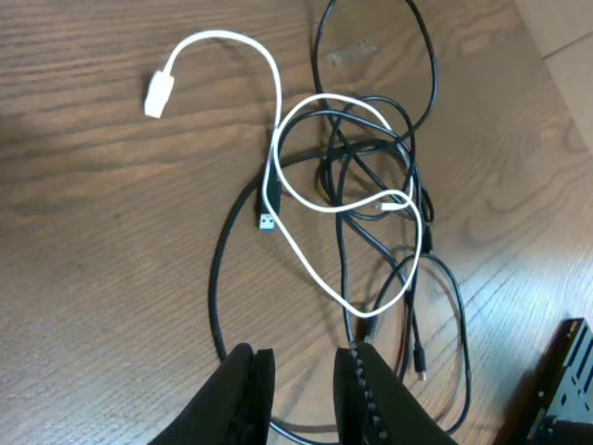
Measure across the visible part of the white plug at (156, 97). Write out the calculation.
Physical size ~ 3.4 cm
Endpoints: (151, 115), (165, 73)
Size in pixels = sqrt((165 - 151)**2 + (115 - 73)**2) = 44 px
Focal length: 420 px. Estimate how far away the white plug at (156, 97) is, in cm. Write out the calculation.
Depth = focal length * physical size / size in pixels = 420 * 3.4 / 44 = 32.5 cm
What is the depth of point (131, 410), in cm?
24.5
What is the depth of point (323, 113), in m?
0.391
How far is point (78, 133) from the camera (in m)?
0.269
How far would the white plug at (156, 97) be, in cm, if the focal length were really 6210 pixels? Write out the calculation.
Depth = focal length * physical size / size in pixels = 6210 * 3.4 / 44 = 479.9 cm
